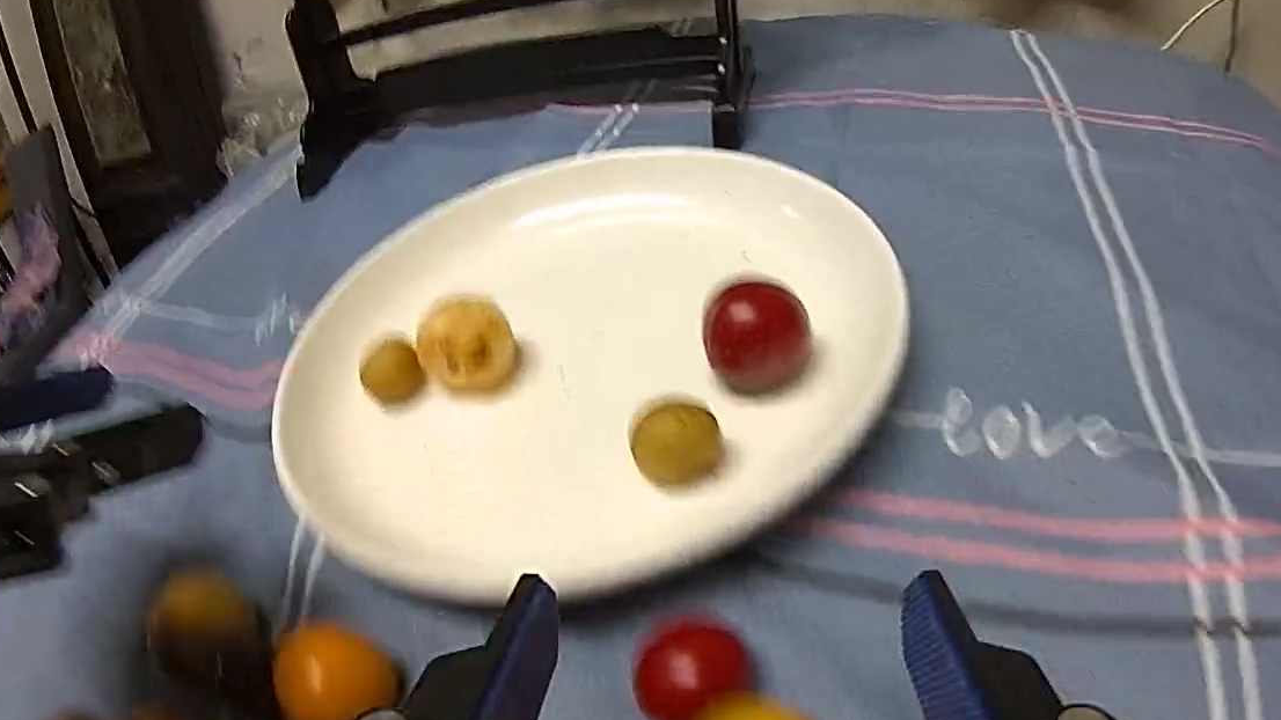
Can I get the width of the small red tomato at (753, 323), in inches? 1.4
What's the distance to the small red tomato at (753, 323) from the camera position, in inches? 9.4
